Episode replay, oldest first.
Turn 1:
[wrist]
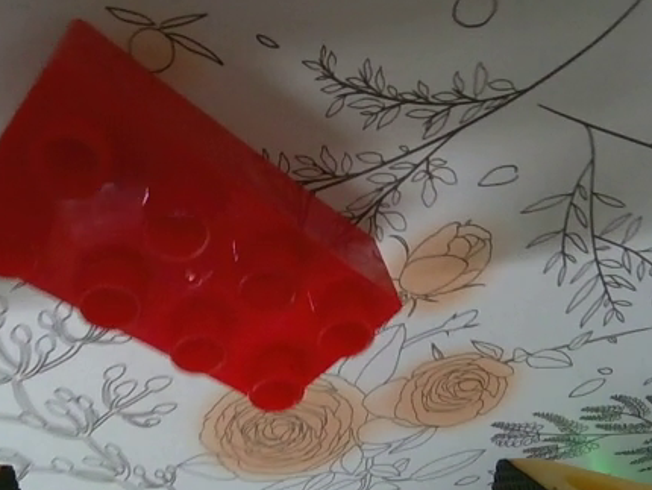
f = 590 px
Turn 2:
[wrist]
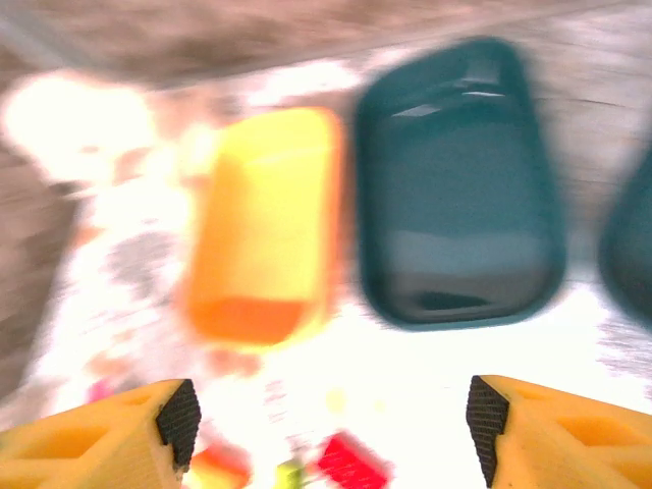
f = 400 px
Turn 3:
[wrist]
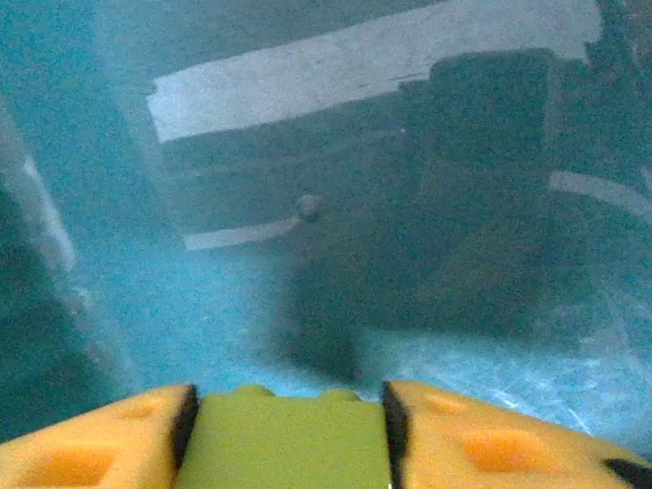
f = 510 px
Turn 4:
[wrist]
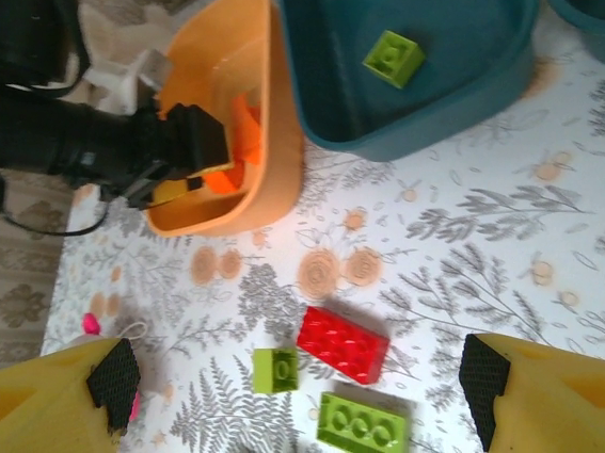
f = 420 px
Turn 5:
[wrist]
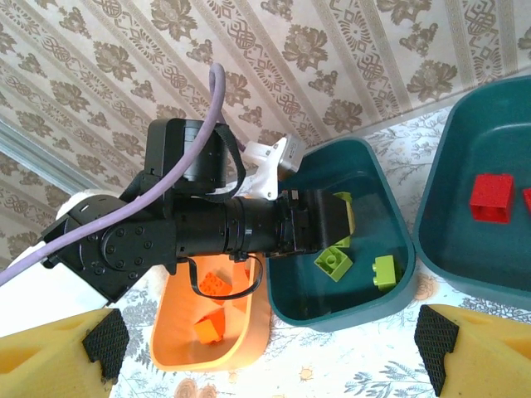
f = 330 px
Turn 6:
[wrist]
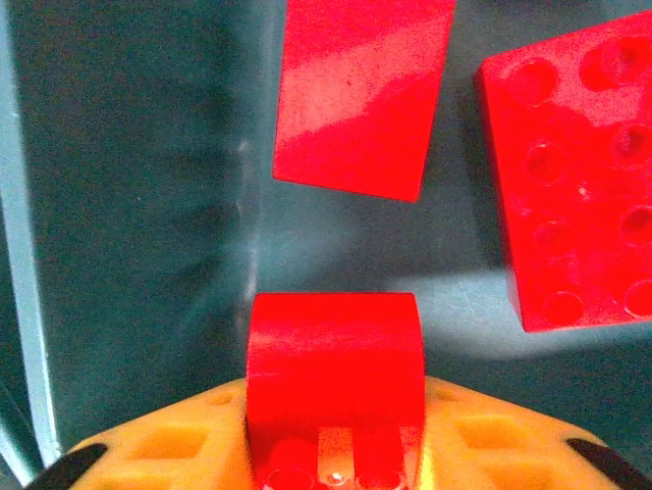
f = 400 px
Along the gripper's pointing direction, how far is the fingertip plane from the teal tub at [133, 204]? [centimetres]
1.1 centimetres.
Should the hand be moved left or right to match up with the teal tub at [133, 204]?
Left, no doubt.
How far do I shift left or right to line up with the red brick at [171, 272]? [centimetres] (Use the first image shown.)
Should be 1.3 centimetres to the left.
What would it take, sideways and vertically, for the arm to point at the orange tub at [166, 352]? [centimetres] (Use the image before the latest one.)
13.4 centimetres to the left and 29.5 centimetres down should do it.
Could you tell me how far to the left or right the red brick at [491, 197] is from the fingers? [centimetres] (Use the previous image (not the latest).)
About 22.4 centimetres to the right.
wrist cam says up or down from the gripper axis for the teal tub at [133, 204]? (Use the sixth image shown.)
The answer is up.
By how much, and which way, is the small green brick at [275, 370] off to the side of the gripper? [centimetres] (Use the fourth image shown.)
Estimate: 1.4 centimetres to the left.
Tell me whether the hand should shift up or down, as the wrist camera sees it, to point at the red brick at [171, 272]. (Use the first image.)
Up, as the camera sees it.
